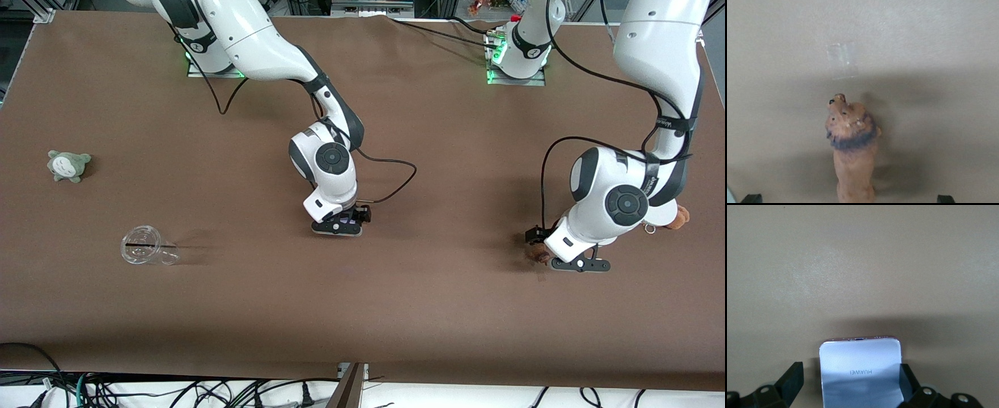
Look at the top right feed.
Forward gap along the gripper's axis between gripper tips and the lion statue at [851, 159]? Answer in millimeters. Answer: Roughly 45 mm.
